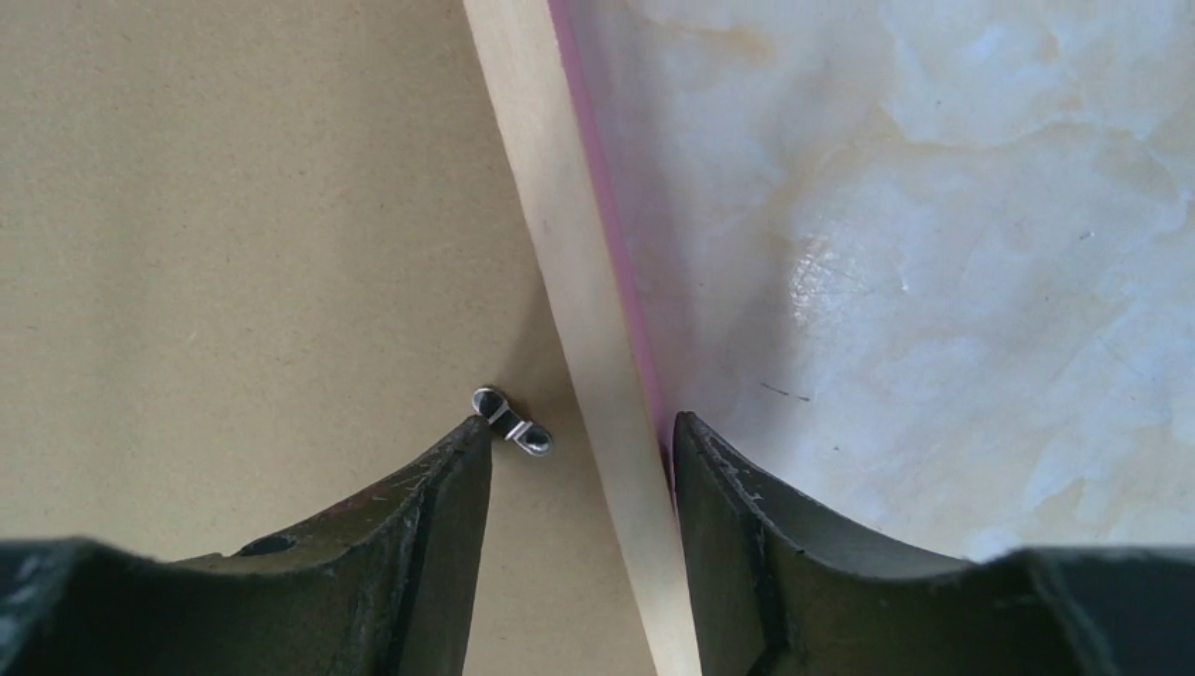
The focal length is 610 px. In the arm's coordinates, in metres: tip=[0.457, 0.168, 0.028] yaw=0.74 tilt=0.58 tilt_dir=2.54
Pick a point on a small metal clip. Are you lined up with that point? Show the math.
Small metal clip: pixel (512, 428)
Where the gripper would land: (584, 417)
Gap right in the picture ≈ -0.018 m
Gap up in the picture ≈ -0.004 m
Picture right, in the arm's axes = (cos(yaw), sin(yaw)) = (cos(0.74), sin(0.74)) = (0.738, 0.674)
Picture up, in the arm's axes = (-sin(yaw), cos(yaw)) = (-0.674, 0.738)
Move = gap right * picture right + gap up * picture up = -0.018 * (0.738, 0.674) + (-0.004) * (-0.674, 0.738) = (-0.011, -0.015) m
New position = tip + move = (0.457, 0.168) + (-0.011, -0.015) = (0.446, 0.153) m
Length of the move = sqrt((-0.011)^2 + (-0.015)^2) = 0.019 m
Lined up (within 0.02 m)? 0.019 < 0.02, so yes
